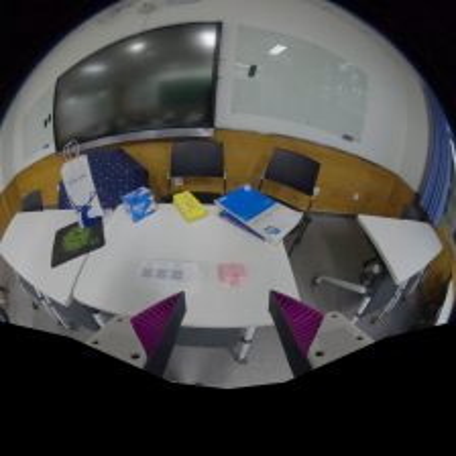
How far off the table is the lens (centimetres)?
44.3
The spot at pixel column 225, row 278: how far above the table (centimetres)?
1.9
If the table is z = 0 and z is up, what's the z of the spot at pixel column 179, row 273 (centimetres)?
2.7
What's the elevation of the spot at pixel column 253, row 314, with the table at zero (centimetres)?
0.0
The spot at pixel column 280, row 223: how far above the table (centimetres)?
3.0
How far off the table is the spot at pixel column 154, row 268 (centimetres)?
2.9
